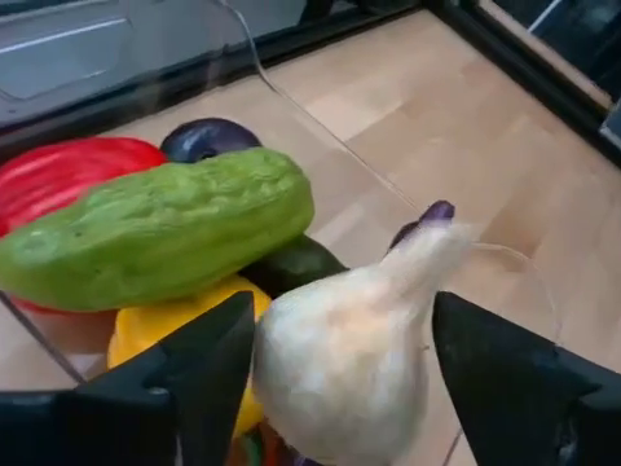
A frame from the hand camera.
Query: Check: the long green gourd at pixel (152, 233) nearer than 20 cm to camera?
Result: Yep.
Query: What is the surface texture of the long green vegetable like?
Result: Bumpy and ridged
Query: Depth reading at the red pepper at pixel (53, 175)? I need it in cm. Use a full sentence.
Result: The distance between the lens and the red pepper at pixel (53, 175) is 17.3 cm.
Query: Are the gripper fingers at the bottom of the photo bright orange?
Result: No, they are black
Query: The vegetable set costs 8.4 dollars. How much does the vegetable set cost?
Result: 8.4 dollars
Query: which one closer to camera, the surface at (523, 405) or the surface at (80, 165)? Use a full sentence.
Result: Between the surface at (523, 405) and the surface at (80, 165), the one more in the foreground is the surface at (523, 405).
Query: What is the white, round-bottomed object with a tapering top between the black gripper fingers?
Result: A garlic bulb
